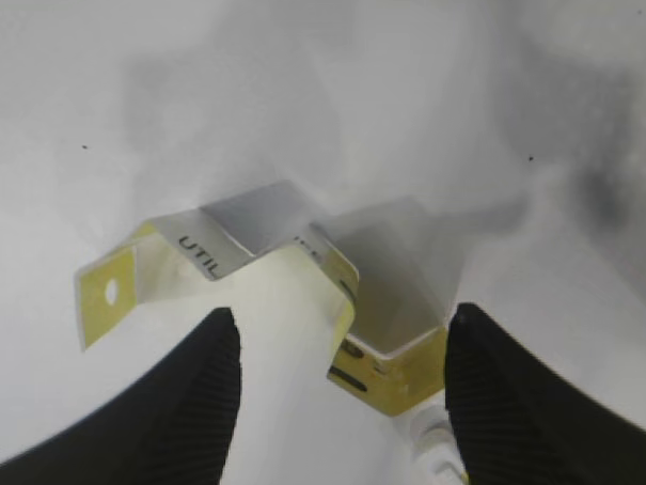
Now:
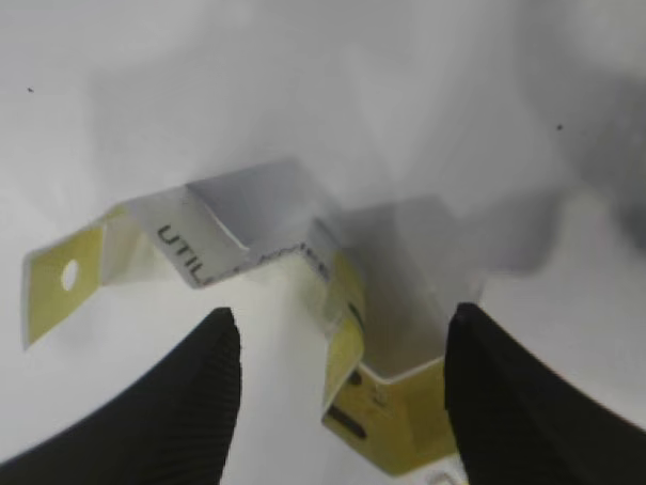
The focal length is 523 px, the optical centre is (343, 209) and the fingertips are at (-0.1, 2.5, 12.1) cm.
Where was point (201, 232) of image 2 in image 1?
[214, 241]
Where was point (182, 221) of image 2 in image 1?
[198, 233]
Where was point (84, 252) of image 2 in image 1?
[121, 272]
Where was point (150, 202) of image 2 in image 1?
[170, 220]
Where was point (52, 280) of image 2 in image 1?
[98, 295]
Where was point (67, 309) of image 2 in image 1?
[113, 320]
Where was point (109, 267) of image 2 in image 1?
[142, 285]
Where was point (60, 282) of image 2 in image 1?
[104, 297]
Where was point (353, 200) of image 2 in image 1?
[342, 206]
